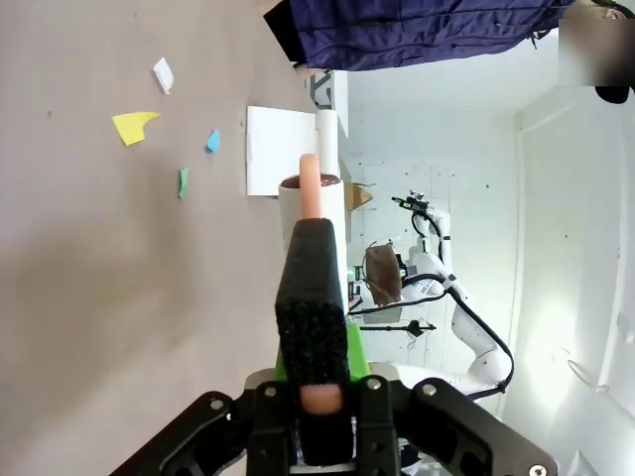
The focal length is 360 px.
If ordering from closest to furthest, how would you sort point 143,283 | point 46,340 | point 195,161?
1. point 46,340
2. point 143,283
3. point 195,161

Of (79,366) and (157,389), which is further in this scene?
(157,389)

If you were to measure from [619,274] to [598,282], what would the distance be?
0.283 metres

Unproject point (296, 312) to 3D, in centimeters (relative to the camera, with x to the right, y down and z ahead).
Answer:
(-0.7, 1.5, 9.3)

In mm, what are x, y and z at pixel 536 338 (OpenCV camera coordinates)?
(2195, 853, 3214)

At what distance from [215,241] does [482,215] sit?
4194mm

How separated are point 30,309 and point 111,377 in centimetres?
6.8

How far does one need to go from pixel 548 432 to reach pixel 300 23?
3670 mm

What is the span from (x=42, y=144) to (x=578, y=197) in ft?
10.920

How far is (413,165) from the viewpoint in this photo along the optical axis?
4168 millimetres

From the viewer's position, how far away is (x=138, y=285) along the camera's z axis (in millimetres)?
194

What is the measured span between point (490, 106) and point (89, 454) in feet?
14.729

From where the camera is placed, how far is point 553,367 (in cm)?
279.3

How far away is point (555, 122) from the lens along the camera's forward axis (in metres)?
2.792

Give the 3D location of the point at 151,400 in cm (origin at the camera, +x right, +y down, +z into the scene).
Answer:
(-11.1, 9.2, 19.9)

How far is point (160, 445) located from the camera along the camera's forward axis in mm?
80

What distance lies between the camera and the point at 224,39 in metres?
0.288

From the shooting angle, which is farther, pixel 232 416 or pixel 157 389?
pixel 157 389

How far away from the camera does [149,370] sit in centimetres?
20.1

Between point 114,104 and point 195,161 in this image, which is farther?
point 195,161

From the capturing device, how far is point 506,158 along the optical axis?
379.9 cm

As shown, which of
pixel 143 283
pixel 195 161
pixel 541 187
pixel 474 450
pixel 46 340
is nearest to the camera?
pixel 474 450

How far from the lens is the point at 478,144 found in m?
3.893
